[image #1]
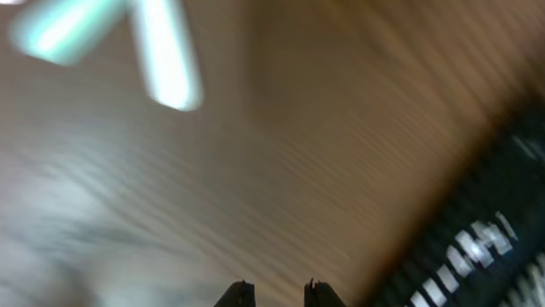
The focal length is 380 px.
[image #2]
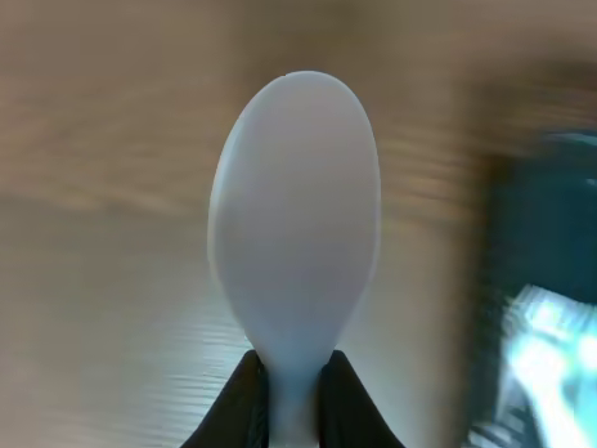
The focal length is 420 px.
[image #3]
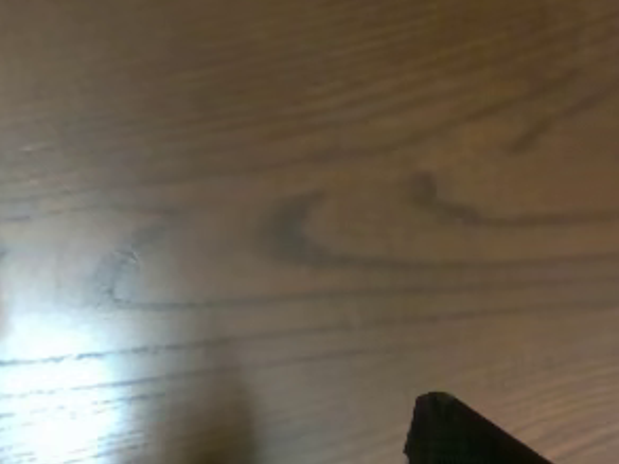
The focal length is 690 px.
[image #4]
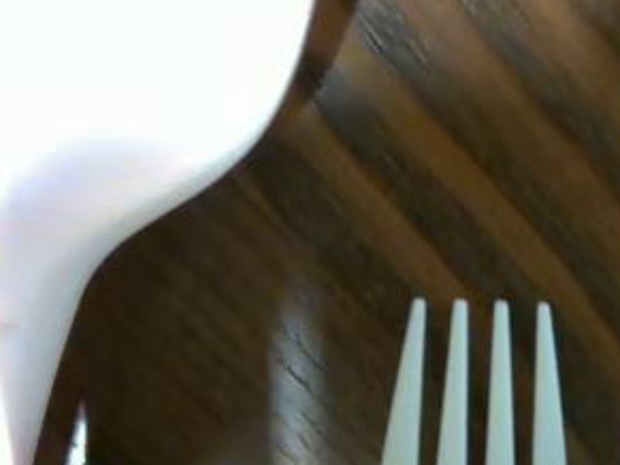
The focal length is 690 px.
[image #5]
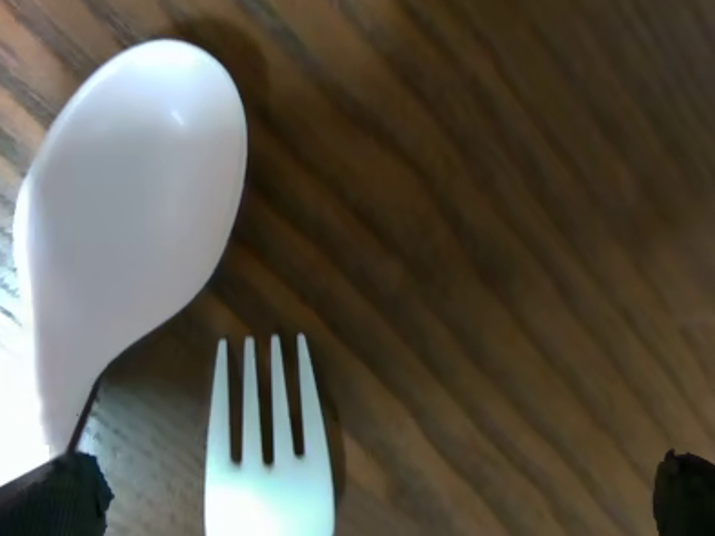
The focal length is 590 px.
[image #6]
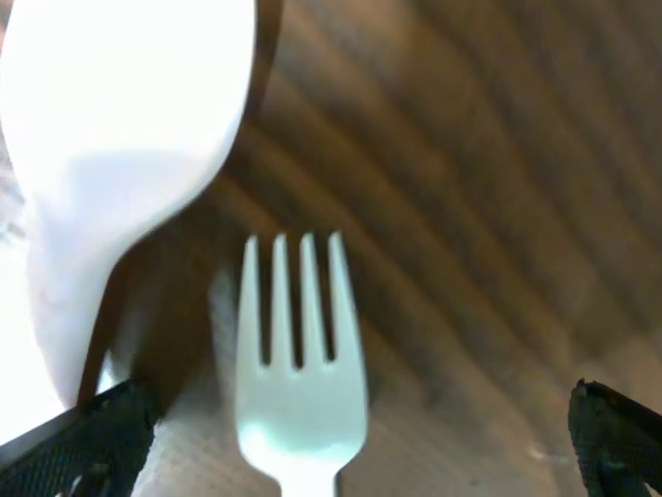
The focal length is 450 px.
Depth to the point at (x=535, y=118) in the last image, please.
Looks like 80 mm.
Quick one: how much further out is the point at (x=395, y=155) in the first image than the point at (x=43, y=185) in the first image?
Roughly 46 mm.
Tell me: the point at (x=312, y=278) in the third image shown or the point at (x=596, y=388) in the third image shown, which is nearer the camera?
The point at (x=312, y=278) in the third image shown is nearer.
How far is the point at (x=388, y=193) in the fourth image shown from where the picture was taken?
Approximately 82 mm.
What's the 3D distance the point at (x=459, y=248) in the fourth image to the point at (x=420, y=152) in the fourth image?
It comes to 13 mm.
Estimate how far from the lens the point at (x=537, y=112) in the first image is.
260 mm, roughly.
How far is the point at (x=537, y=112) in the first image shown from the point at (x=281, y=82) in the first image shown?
Straight line: 182 mm.
